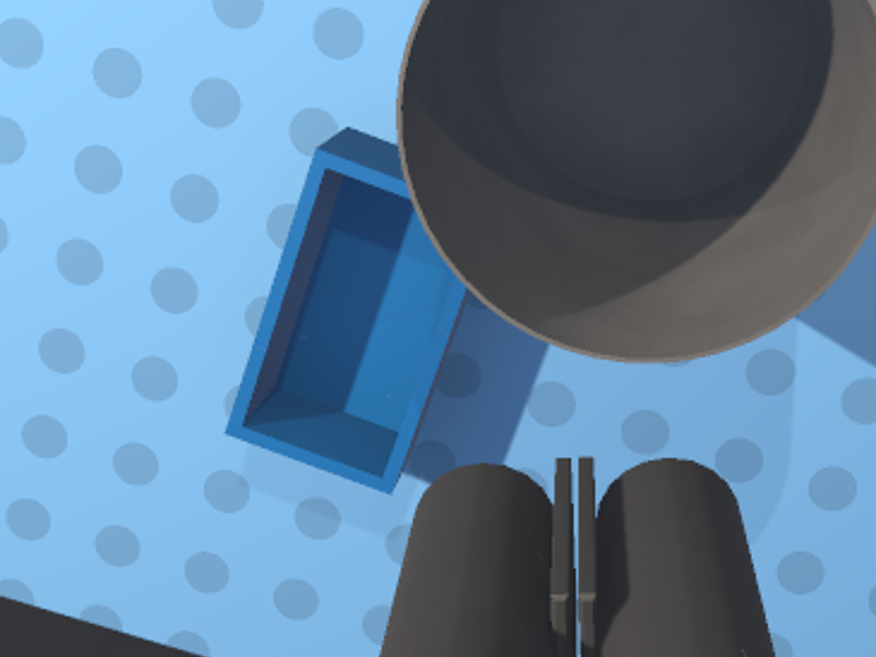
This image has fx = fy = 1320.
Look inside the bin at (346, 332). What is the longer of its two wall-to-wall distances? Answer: Approximately 11.6 cm.
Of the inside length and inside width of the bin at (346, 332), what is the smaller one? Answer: Approximately 6.1 cm.
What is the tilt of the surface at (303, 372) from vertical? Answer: Approximately 90 deg.
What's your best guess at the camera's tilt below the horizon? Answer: Approximately 70 deg.
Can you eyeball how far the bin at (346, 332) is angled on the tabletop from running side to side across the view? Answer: Approximately 71 deg.
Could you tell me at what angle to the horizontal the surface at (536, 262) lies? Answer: Approximately 90 deg.
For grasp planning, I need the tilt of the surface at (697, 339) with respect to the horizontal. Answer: Approximately 90 deg.
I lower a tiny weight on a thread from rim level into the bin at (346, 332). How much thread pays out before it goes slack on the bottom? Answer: Approximately 4.7 cm.
